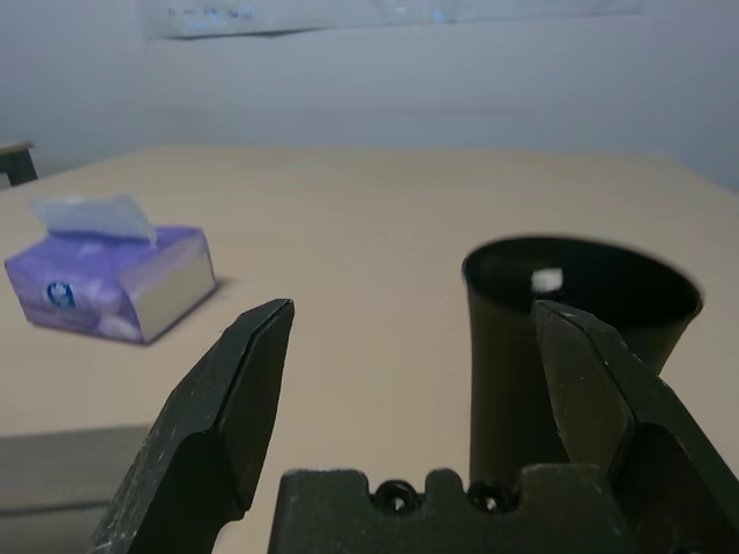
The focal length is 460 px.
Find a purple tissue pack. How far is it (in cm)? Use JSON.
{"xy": [101, 285], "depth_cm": 32.7}
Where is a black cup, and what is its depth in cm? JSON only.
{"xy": [627, 289], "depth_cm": 18.6}
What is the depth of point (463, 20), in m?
1.264
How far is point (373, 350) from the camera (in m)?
0.328
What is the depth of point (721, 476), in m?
0.066
